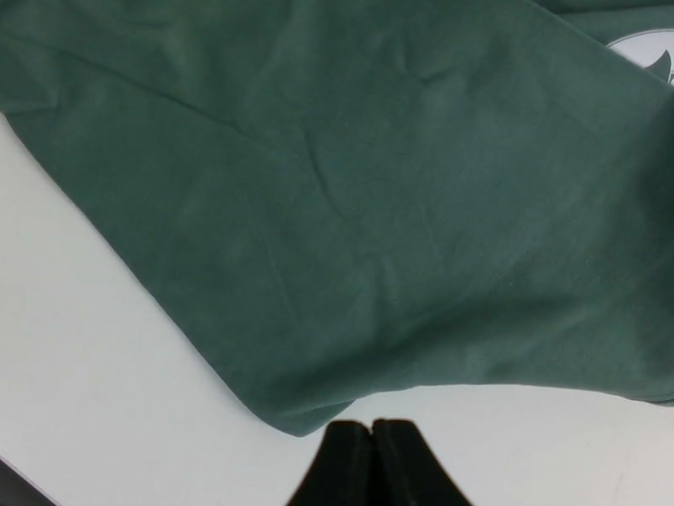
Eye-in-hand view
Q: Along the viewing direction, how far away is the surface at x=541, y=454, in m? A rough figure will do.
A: ~0.31 m
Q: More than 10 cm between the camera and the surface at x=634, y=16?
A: yes
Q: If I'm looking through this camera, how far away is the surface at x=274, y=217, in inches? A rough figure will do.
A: ~13 in
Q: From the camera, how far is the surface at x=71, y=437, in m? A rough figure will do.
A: ~0.33 m
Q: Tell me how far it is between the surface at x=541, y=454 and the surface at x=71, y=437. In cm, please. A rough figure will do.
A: ~20 cm
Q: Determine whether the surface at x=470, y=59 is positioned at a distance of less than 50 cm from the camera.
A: yes
